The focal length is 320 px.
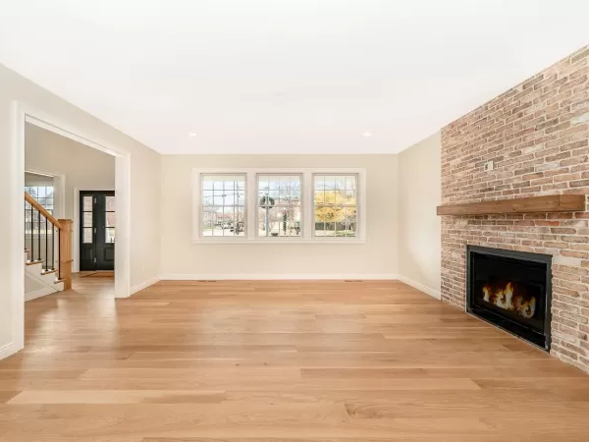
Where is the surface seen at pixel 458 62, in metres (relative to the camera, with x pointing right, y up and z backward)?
(1.39, 1.35, -2.82)

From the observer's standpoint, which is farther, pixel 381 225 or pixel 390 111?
pixel 381 225

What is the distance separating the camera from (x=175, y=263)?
245 inches

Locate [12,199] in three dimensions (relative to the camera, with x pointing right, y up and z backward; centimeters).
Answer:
(-252, 19, -272)

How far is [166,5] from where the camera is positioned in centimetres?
200

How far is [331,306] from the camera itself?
4.45m

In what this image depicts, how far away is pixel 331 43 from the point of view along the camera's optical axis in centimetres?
248

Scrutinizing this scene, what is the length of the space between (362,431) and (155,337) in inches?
89.4

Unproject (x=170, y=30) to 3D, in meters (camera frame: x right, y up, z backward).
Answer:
(-0.89, 1.36, -2.25)

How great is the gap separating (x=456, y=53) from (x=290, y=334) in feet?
9.73

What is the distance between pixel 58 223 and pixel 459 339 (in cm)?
631

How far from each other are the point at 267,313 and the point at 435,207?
9.89 feet

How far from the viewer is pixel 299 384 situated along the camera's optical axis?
235cm

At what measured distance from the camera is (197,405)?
2060 millimetres

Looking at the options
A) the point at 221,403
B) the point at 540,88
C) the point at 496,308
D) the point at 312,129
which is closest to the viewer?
the point at 221,403

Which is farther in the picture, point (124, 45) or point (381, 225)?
point (381, 225)

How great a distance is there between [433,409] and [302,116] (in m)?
3.37

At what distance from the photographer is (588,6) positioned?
215 cm

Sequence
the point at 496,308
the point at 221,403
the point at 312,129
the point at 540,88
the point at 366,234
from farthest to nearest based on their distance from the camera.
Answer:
the point at 366,234 > the point at 312,129 > the point at 496,308 > the point at 540,88 > the point at 221,403

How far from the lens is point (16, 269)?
276 cm

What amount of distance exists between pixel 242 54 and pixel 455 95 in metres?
2.37

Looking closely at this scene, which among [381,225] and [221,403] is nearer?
[221,403]

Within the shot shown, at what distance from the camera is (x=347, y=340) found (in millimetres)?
3236
